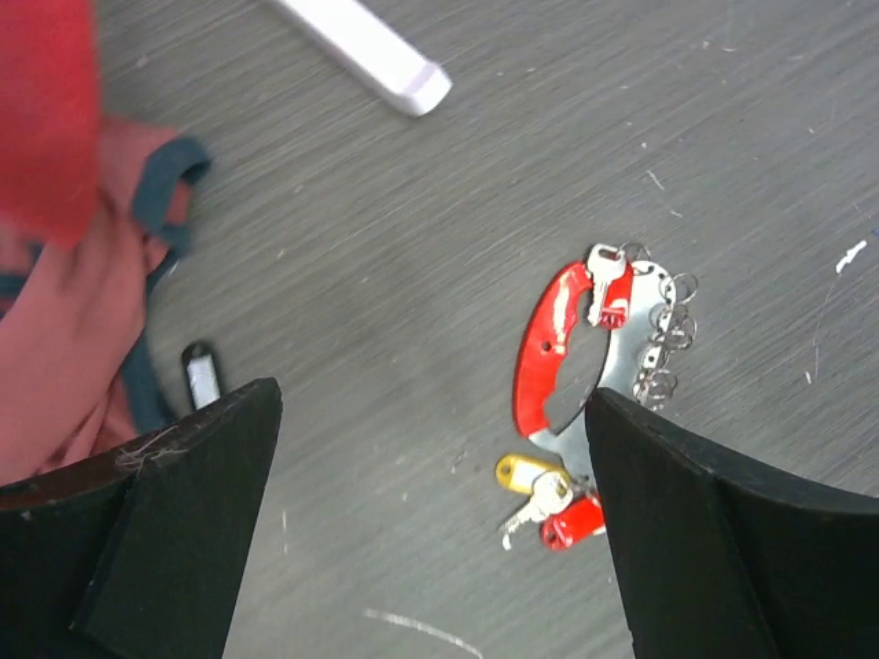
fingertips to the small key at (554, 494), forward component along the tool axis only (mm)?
55
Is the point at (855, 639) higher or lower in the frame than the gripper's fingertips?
lower
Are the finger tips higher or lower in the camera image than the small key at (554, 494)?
higher
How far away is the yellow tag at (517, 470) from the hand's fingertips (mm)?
208
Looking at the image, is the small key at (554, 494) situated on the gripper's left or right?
right
